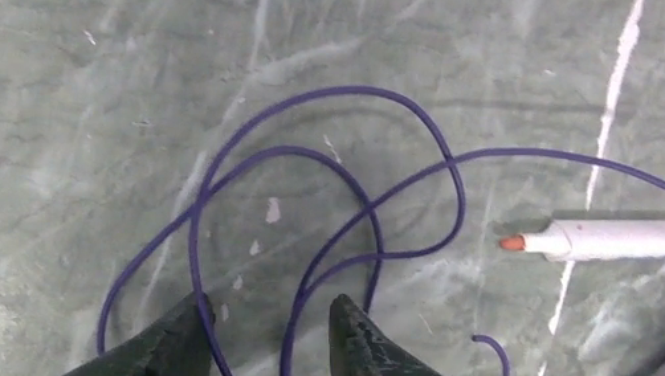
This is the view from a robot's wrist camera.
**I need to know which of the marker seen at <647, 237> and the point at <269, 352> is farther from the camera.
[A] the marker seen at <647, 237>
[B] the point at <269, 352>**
[A]

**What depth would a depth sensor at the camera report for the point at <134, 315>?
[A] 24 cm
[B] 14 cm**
[B]

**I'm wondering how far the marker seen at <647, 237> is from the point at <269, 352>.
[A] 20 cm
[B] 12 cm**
[B]

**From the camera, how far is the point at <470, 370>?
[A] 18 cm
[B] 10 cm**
[A]

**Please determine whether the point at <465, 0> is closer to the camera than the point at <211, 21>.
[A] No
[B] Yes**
[A]

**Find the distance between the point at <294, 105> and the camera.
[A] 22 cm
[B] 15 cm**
[B]

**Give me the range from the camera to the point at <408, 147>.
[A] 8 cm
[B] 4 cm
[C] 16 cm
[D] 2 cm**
[C]

